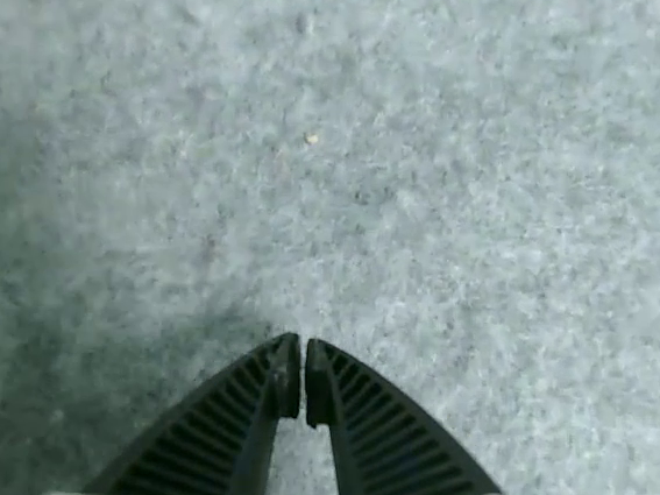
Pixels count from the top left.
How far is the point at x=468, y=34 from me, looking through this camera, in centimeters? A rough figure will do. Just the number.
17

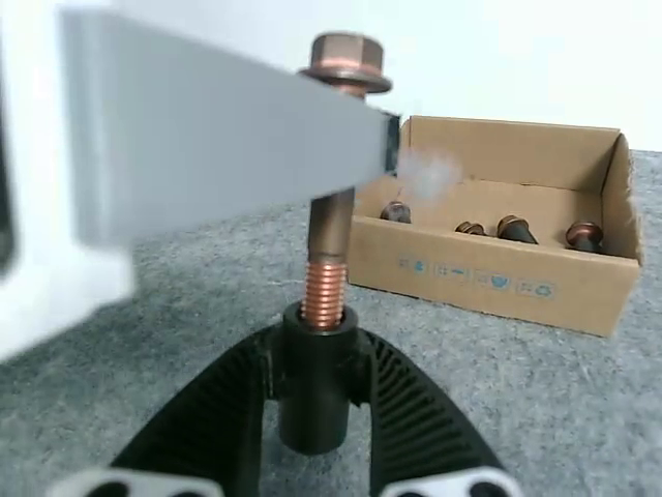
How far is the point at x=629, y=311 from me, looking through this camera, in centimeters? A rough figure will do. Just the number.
26

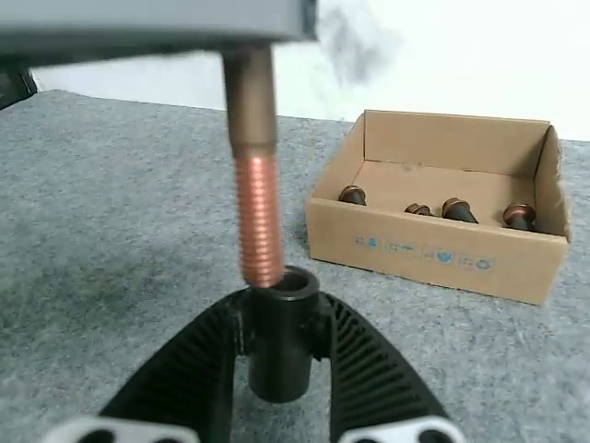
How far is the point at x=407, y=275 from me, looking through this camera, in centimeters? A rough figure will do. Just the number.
27

